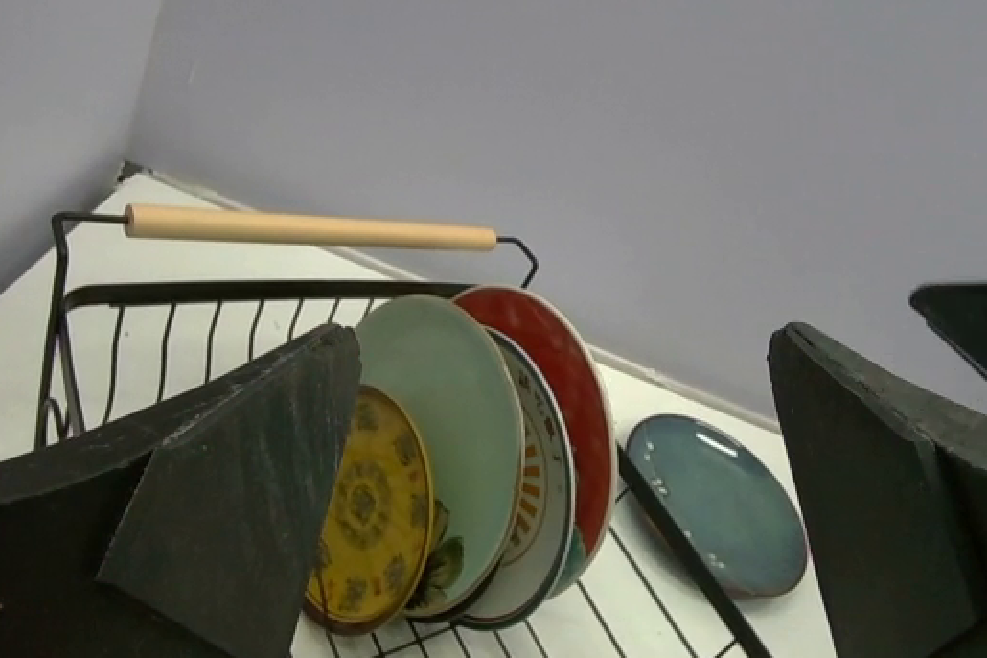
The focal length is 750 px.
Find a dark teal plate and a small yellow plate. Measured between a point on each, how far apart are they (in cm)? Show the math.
Dark teal plate: pixel (738, 518), depth ≈ 75.0 cm
Small yellow plate: pixel (378, 532), depth ≈ 44.9 cm
Gap across the image ≈ 29.2 cm
Depth gap = 75.0 - 44.9 = 30.1 cm
Distance = √(gap across the image² + depth gap²) = √(29.2² + 30.1²) = 41.9 cm
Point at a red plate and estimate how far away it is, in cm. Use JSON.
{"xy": [508, 311], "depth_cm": 50.2}
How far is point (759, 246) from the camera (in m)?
0.832
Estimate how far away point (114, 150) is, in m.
0.712
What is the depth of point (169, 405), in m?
0.100
